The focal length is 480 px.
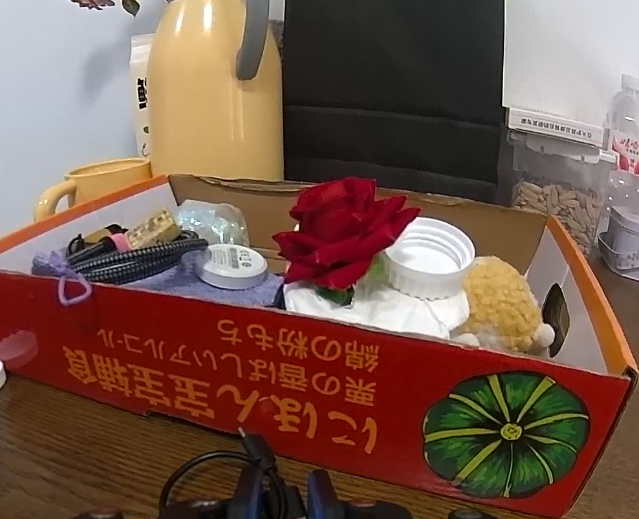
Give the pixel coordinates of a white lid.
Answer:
[432,256]

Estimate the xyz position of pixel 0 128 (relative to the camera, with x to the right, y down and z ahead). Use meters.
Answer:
(-0.707, -0.345, 0.902)

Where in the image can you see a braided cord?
[141, 260]

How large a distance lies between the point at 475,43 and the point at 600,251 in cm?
26.3

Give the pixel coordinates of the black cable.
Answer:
[260, 451]

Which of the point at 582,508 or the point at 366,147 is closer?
the point at 582,508

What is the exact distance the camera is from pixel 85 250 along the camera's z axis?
0.267m

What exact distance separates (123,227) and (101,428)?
19.8 centimetres

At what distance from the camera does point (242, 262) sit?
268mm

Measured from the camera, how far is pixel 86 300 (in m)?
0.186

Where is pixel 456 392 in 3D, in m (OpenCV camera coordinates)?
(0.046, 0.042, 0.149)

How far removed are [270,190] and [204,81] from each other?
13.5cm

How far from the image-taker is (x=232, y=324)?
167 mm

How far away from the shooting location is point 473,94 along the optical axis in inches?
18.68

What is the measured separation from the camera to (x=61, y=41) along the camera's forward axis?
30.39 inches

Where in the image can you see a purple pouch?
(180, 282)

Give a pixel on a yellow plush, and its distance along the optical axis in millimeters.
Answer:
(503, 305), 233 millimeters

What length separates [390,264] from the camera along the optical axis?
200 millimetres

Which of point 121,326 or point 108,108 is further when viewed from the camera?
point 108,108

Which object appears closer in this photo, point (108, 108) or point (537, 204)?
point (537, 204)

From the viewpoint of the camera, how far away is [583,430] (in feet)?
0.454

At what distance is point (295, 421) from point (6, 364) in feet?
0.600
